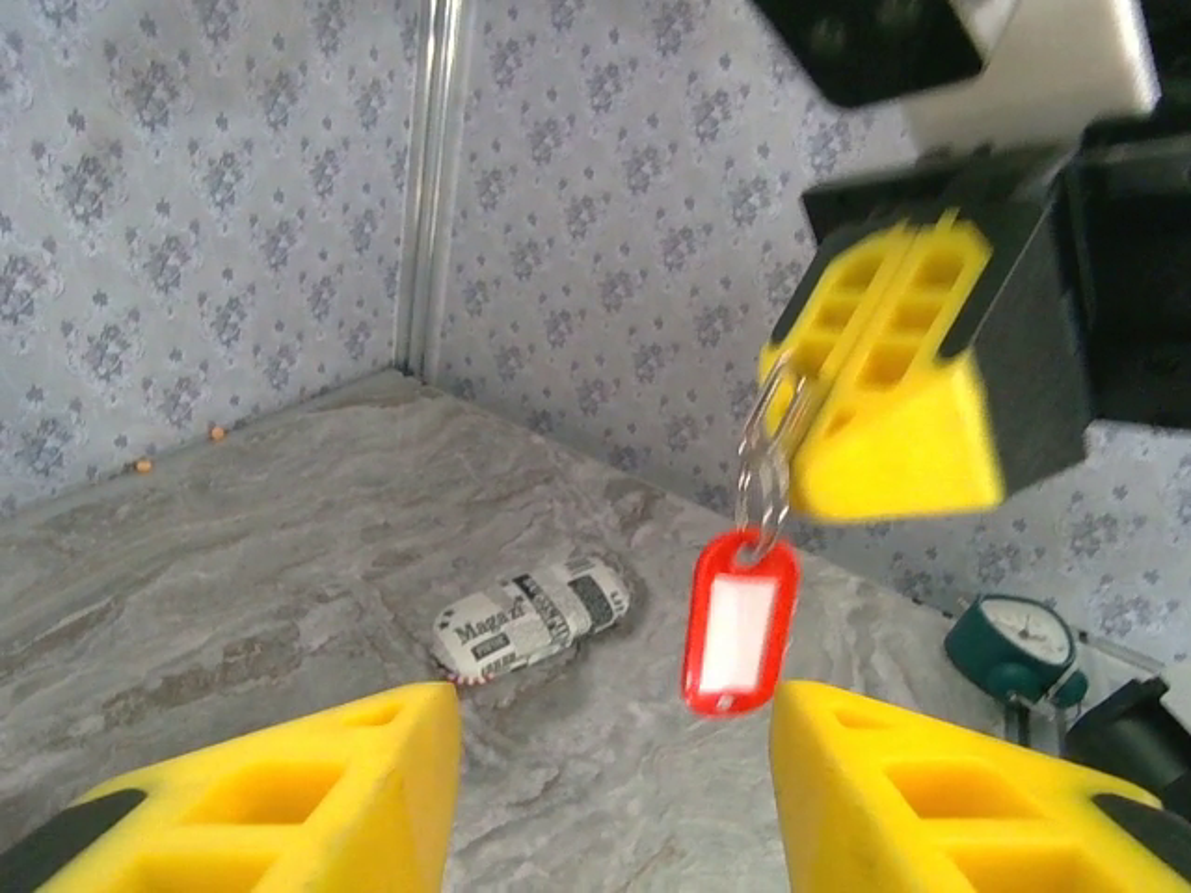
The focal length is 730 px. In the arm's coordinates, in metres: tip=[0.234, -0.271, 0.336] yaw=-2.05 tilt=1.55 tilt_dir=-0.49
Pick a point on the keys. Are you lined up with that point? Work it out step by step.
Keys: pixel (739, 620)
Where the gripper would land if lowered vertically: below the image
Error right in the image ≈ 0.031 m
Error up in the image ≈ 0.052 m
Image right, in the arm's axes = (cos(yaw), sin(yaw)) = (cos(-2.05), sin(-2.05)) = (-0.461, -0.887)
Image up, in the arm's axes = (-sin(yaw), cos(yaw)) = (0.887, -0.461)
Move = error right · image right + error up · image up = 0.031 · (-0.461, -0.887) + 0.052 · (0.887, -0.461) = (0.032, -0.051) m
Goal = tip + move = (0.234, -0.271) + (0.032, -0.051) = (0.266, -0.322) m
Distance to move = √(0.032² + (-0.051)²) = 0.060 m
Lined up (within 0.02 m)? 0.060 ≥ 0.02, so no
